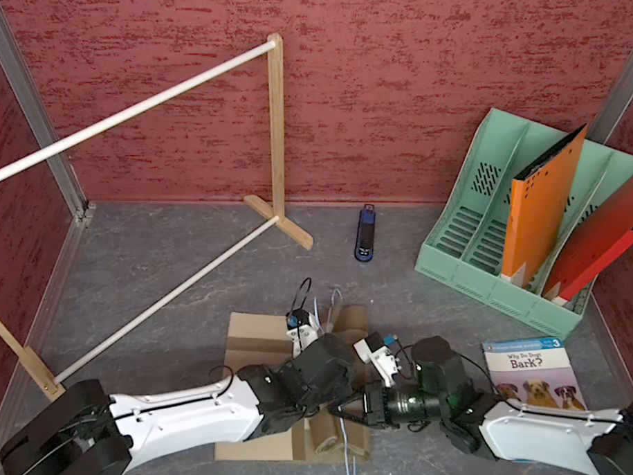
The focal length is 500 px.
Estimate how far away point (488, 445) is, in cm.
64.4
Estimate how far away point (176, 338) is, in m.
1.001
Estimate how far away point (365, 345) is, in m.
0.817
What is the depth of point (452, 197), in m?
1.086
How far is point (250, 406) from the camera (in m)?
0.578
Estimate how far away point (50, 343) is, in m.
1.001
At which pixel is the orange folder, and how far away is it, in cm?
(537, 201), 87.2 cm
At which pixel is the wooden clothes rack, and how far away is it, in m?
(50, 383), 0.896 m
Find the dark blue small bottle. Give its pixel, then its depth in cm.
(364, 249), 112.0 cm
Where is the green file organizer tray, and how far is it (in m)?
(463, 244), 1.151 m
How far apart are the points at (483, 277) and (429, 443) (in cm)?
33.8
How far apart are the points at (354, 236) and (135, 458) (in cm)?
80.3
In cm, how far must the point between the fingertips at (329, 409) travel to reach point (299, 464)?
11.8
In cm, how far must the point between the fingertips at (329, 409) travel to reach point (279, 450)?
12.2
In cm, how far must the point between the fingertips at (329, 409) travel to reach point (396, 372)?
12.5
